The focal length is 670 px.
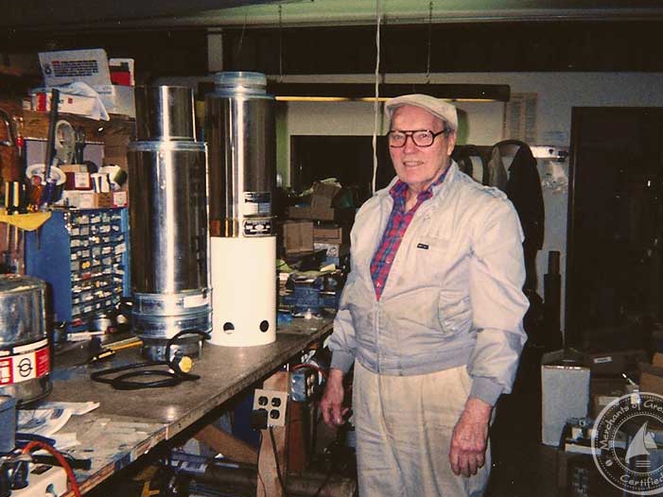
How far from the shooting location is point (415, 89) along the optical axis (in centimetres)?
450

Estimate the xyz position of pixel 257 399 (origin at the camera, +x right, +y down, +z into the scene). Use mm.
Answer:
(-276, 564, 2499)

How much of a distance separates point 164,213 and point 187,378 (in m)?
0.59

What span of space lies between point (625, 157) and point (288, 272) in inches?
163

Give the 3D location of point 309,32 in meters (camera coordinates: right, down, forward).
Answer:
(-0.21, -2.10, 6.47)

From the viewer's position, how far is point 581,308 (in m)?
6.48

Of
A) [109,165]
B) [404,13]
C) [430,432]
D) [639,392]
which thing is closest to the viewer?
[430,432]

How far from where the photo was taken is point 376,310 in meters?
2.19

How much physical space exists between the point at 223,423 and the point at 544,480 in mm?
1883

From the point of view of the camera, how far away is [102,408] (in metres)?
1.78

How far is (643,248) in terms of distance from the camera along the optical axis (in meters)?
6.35

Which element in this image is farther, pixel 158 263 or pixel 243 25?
pixel 243 25

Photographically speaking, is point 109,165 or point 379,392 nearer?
point 379,392

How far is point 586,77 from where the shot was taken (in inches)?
245

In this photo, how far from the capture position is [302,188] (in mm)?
6986

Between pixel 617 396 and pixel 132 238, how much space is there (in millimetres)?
3258

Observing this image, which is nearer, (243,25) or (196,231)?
(196,231)

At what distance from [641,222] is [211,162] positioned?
515 centimetres

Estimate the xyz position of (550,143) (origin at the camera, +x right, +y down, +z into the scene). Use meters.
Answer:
(2.10, -1.01, 6.33)

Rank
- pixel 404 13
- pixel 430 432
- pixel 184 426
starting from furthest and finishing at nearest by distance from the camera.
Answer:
pixel 404 13 > pixel 430 432 > pixel 184 426

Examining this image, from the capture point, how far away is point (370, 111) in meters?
6.63

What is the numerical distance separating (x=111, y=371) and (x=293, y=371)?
3.50 feet

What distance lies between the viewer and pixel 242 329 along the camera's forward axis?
2.43 meters
